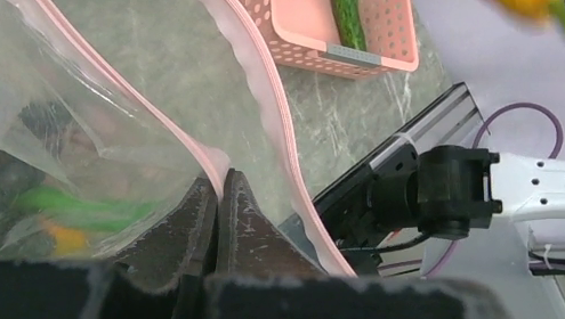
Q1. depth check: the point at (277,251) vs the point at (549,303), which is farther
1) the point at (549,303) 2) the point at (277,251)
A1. 1) the point at (549,303)

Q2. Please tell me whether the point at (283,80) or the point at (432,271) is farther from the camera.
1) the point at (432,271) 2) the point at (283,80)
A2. 1) the point at (432,271)

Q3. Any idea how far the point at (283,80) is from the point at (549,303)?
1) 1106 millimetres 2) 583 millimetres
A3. 2) 583 millimetres

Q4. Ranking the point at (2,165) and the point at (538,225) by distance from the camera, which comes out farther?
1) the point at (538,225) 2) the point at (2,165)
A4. 1) the point at (538,225)

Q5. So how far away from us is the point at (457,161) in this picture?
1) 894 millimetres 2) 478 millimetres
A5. 2) 478 millimetres

